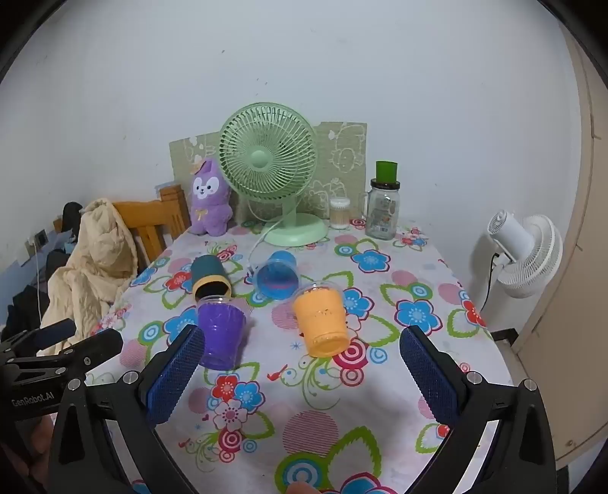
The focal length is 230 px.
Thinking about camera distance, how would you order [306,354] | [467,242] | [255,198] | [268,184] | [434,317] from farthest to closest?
1. [467,242]
2. [255,198]
3. [268,184]
4. [434,317]
5. [306,354]

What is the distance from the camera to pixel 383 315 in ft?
1.12

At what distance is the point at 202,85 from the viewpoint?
49.8 cm

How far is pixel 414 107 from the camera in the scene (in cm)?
49.6

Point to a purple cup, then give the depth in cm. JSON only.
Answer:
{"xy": [220, 333], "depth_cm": 26.0}

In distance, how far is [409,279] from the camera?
0.42m

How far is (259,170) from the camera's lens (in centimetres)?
42.6

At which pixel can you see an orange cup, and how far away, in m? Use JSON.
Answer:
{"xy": [322, 323], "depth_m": 0.272}

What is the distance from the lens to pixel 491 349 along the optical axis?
0.25 metres

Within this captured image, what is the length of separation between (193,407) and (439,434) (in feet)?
0.94

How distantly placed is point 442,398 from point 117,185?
3.384 ft

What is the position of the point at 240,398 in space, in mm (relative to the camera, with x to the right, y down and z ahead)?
(-73, 165, 237)

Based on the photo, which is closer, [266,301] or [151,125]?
[266,301]

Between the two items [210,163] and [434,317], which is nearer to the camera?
[434,317]

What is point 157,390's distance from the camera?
61 millimetres

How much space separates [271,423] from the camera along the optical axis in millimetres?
209

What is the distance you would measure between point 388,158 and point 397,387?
1.894 feet

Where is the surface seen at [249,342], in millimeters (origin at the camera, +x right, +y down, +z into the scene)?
(-74, 117, 312)

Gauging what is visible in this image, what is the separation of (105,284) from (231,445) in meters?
0.70

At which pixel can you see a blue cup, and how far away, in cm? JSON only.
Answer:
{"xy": [277, 276], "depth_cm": 41.5}
